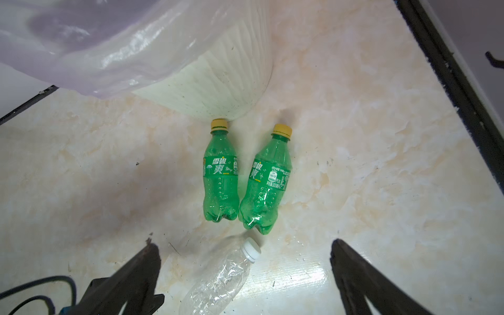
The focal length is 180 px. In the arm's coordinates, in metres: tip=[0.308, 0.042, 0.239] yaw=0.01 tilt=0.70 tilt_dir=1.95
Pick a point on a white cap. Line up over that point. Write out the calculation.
White cap: pixel (251, 250)
Where the gripper would land: (278, 206)
Offset right in the picture ≈ -0.048 m
Offset up in the picture ≈ -0.066 m
Picture right, in the arm's axes = (cos(yaw), sin(yaw)) = (cos(0.01), sin(0.01)) = (1.000, 0.010)
Picture up, in the arm's axes = (-sin(yaw), cos(yaw)) = (-0.010, 1.000)
Move = offset right × picture right + offset up × picture up = -0.048 × (1.000, 0.010) + (-0.066) × (-0.010, 1.000) = (-0.047, -0.066) m
Target = tip + move = (0.308, 0.042) + (-0.047, -0.066) = (0.261, -0.024) m
Distance to move = √((-0.047)² + (-0.066)²) = 0.081 m
Already lined up (within 0.02 m)? 0.081 ≥ 0.02, so no
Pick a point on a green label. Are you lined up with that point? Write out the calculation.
Green label: pixel (266, 173)
Where the gripper would land: (278, 206)
Offset right in the picture ≈ -0.013 m
Offset up in the picture ≈ 0.047 m
Picture right, in the arm's axes = (cos(yaw), sin(yaw)) = (cos(0.01), sin(0.01)) = (1.000, 0.010)
Picture up, in the arm's axes = (-sin(yaw), cos(yaw)) = (-0.010, 1.000)
Move = offset right × picture right + offset up × picture up = -0.013 × (1.000, 0.010) + 0.047 × (-0.010, 1.000) = (-0.013, 0.047) m
Target = tip + move = (0.308, 0.042) + (-0.013, 0.047) = (0.295, 0.089) m
Distance to move = √((-0.013)² + 0.047²) = 0.049 m
Lined up (within 0.02 m)? 0.049 ≥ 0.02, so no
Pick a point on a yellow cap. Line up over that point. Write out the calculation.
Yellow cap: pixel (282, 129)
Where the gripper would land: (278, 206)
Offset right in the picture ≈ 0.011 m
Offset up in the picture ≈ 0.111 m
Picture right, in the arm's axes = (cos(yaw), sin(yaw)) = (cos(0.01), sin(0.01)) = (1.000, 0.010)
Picture up, in the arm's axes = (-sin(yaw), cos(yaw)) = (-0.010, 1.000)
Move = offset right × picture right + offset up × picture up = 0.011 × (1.000, 0.010) + 0.111 × (-0.010, 1.000) = (0.010, 0.111) m
Target = tip + move = (0.308, 0.042) + (0.010, 0.111) = (0.318, 0.153) m
Distance to move = √(0.010² + 0.111²) = 0.111 m
Already lined up (within 0.02 m)? 0.111 ≥ 0.02, so no
